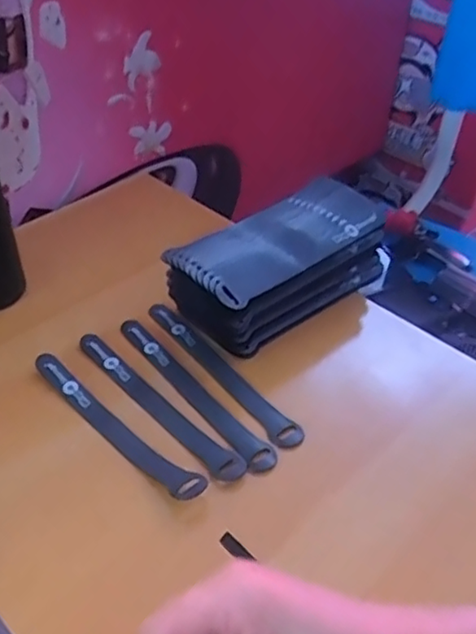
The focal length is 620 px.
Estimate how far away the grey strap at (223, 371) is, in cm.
52.6
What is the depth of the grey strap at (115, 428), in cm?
48.0
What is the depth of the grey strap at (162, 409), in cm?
50.1
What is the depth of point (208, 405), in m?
0.506
